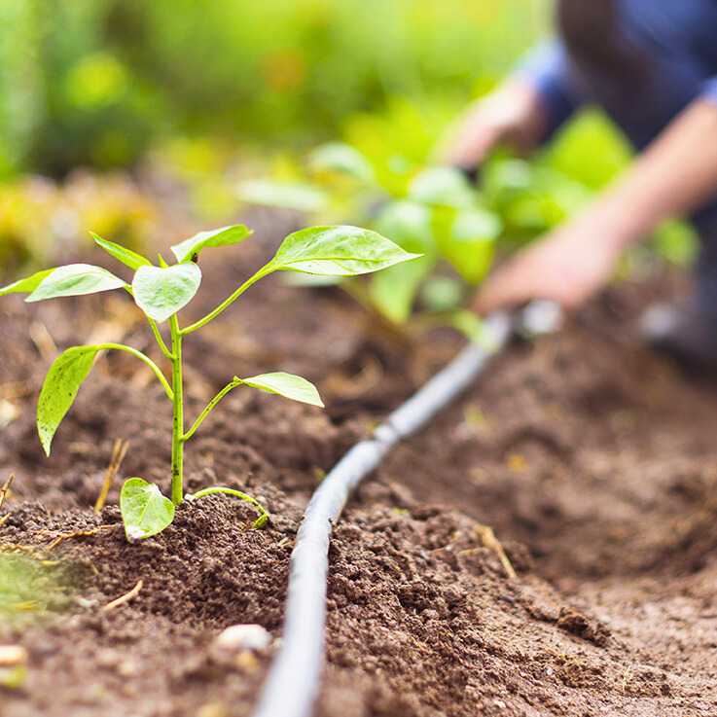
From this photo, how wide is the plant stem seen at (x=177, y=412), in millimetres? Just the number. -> 5
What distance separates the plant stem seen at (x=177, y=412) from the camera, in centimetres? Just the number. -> 48.2
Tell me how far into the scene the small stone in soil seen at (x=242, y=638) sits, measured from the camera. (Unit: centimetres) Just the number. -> 42.4
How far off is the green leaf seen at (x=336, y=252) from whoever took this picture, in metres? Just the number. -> 0.470
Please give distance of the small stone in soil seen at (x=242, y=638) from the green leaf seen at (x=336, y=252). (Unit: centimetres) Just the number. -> 17.9
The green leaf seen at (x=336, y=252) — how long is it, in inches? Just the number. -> 2.6
